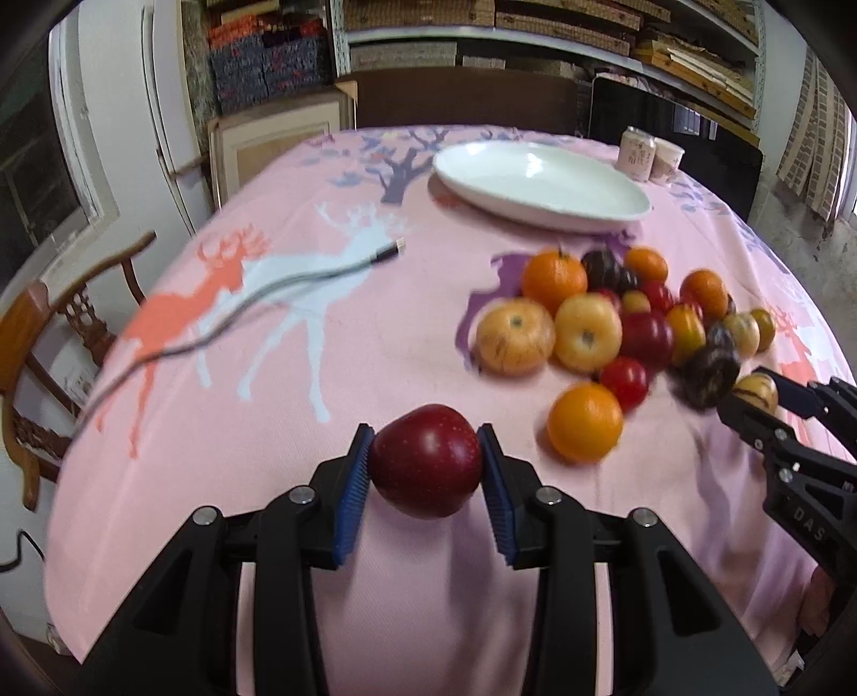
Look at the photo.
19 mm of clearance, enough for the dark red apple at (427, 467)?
no
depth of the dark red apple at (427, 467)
4 in
